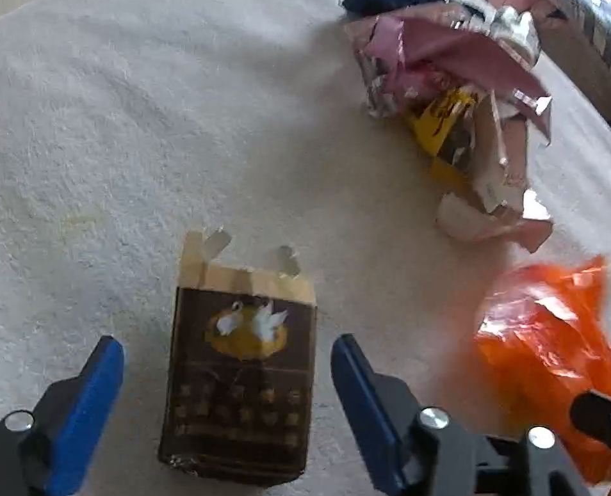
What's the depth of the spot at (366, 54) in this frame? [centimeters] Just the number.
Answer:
19.5
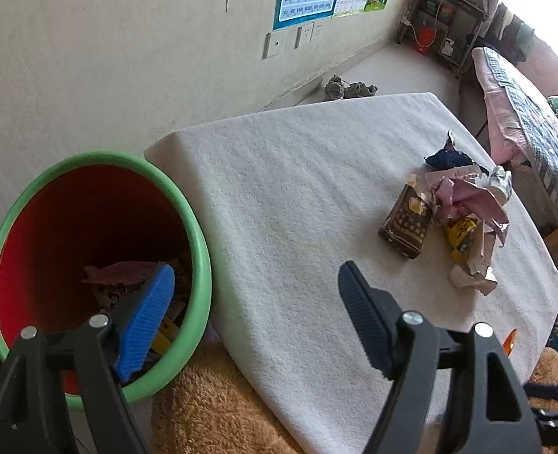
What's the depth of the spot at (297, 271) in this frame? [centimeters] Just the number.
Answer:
24.1
